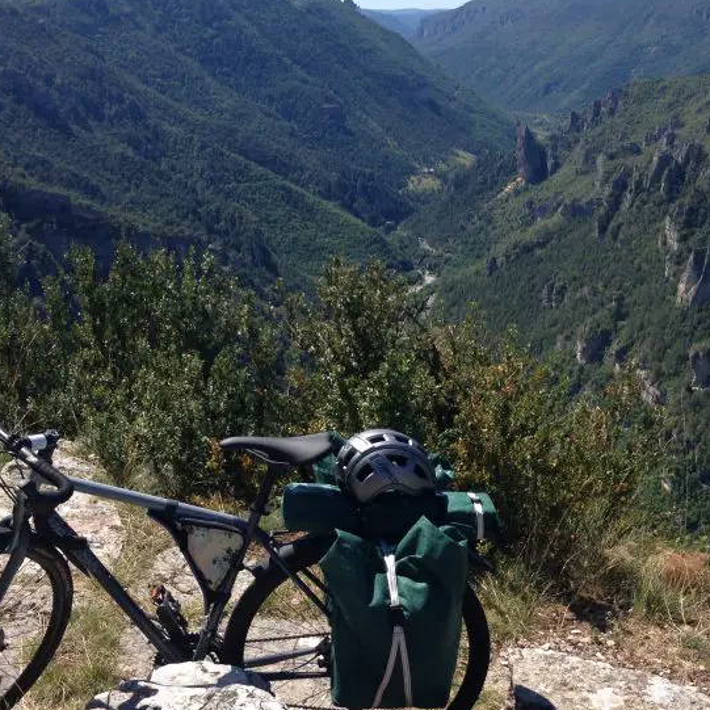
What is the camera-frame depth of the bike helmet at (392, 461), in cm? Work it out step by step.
Edges: (335, 467), (435, 467)
Real size across the view ≈ 38.5 cm
Apparent size = 435 − 335 = 100 px
Focal length ≈ 850 px
Distance = focal length × real size ÷ apparent size = 850 × 38.5 ÷ 100 = 327.2 cm
